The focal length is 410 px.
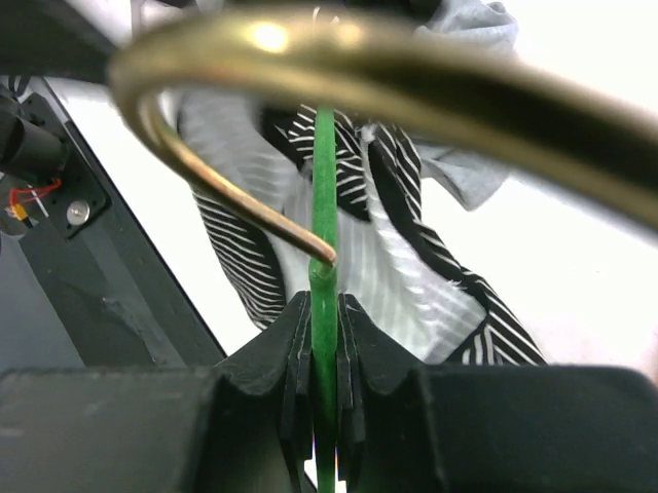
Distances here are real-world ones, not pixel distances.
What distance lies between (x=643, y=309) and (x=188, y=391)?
1.294 ft

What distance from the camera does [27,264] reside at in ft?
1.525

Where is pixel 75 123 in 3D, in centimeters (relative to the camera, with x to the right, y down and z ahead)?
(-30.8, -14.9, 49.1)

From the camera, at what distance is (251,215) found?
0.068m

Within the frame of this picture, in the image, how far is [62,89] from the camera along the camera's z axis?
505mm

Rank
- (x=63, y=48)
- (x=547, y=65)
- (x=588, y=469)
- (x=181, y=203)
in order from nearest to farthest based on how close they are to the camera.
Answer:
1. (x=588, y=469)
2. (x=63, y=48)
3. (x=547, y=65)
4. (x=181, y=203)

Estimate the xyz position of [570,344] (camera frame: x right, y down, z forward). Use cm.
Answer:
(19.9, 8.1, 32.8)

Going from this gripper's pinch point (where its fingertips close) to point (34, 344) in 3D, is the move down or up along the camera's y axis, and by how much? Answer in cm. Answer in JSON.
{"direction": "down", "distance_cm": 9.1}

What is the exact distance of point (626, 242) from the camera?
333mm

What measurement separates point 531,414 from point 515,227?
358mm

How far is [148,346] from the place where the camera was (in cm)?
41.1

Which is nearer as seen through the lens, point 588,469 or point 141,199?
point 588,469

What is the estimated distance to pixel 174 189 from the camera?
0.441 metres

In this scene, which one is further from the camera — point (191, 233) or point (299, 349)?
point (191, 233)

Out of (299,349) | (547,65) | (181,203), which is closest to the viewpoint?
(299,349)

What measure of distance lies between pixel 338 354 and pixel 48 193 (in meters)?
0.507

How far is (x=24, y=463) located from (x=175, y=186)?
44.5 cm

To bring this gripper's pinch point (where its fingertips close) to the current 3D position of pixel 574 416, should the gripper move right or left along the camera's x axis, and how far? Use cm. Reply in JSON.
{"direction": "right", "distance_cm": 2.2}

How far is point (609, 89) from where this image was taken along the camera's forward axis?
1.180 ft

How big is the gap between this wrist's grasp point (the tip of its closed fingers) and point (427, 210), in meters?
0.250

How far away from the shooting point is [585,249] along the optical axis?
33.9cm

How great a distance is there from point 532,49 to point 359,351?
1.338 ft

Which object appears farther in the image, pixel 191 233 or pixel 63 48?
pixel 191 233

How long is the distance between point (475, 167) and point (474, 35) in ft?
0.369

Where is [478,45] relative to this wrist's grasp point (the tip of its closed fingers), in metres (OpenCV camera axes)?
(0.132, -0.189, 0.192)

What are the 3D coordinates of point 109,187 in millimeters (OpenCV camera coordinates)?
(-249, -66, 460)

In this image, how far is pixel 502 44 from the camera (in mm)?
342
